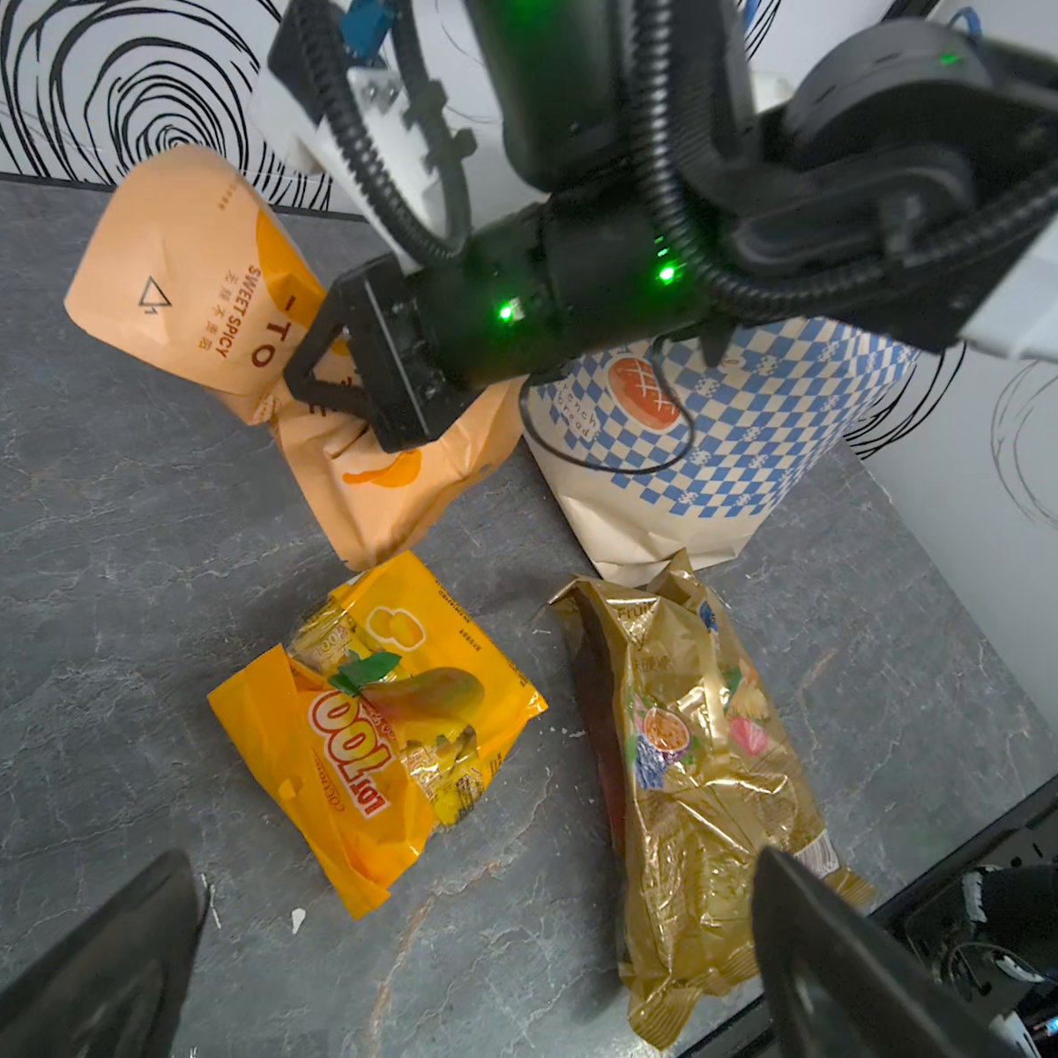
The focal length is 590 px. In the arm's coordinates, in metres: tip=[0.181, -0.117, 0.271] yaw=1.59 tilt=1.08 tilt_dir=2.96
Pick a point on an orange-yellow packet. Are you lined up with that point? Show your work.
Orange-yellow packet: pixel (380, 762)
Going straight down, the gripper lands at: (290, 932)
Gap right in the image ≈ 0.025 m
Gap up in the image ≈ 0.064 m
Image right, in the arm's axes = (cos(yaw), sin(yaw)) = (cos(1.59), sin(1.59)) = (-0.019, 1.000)
Image up, in the arm's axes = (-sin(yaw), cos(yaw)) = (-1.000, -0.019)
Move = gap right × image right + gap up × image up = 0.025 × (-0.019, 1.000) + 0.064 × (-1.000, -0.019) = (-0.064, 0.024) m
Goal = tip + move = (0.181, -0.117) + (-0.064, 0.024) = (0.117, -0.093) m
Distance to move = √((-0.064)² + 0.024²) = 0.068 m
Lined up (within 0.02 m)? 0.068 ≥ 0.02, so no
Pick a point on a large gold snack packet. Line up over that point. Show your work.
Large gold snack packet: pixel (704, 780)
Going straight down, the gripper lands at: (290, 932)
Gap right in the image ≈ 0.228 m
Gap up in the image ≈ 0.072 m
Image right, in the arm's axes = (cos(yaw), sin(yaw)) = (cos(1.59), sin(1.59)) = (-0.019, 1.000)
Image up, in the arm's axes = (-sin(yaw), cos(yaw)) = (-1.000, -0.019)
Move = gap right × image right + gap up × image up = 0.228 × (-0.019, 1.000) + 0.072 × (-1.000, -0.019) = (-0.076, 0.227) m
Goal = tip + move = (0.181, -0.117) + (-0.076, 0.227) = (0.105, 0.110) m
Distance to move = √((-0.076)² + 0.227²) = 0.239 m
Lined up to begin with (within 0.02 m)? 0.239 ≥ 0.02, so no
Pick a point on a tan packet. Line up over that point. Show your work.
Tan packet: pixel (197, 288)
Going straight down, the gripper lands at: (290, 932)
Gap right in the image ≈ -0.092 m
Gap up in the image ≈ 0.219 m
Image right, in the arm's axes = (cos(yaw), sin(yaw)) = (cos(1.59), sin(1.59)) = (-0.019, 1.000)
Image up, in the arm's axes = (-sin(yaw), cos(yaw)) = (-1.000, -0.019)
Move = gap right × image right + gap up × image up = -0.092 × (-0.019, 1.000) + 0.219 × (-1.000, -0.019) = (-0.217, -0.096) m
Goal = tip + move = (0.181, -0.117) + (-0.217, -0.096) = (-0.036, -0.213) m
Distance to move = √((-0.217)² + (-0.096)²) = 0.237 m
Lined up to begin with (within 0.02 m)? 0.237 ≥ 0.02, so no
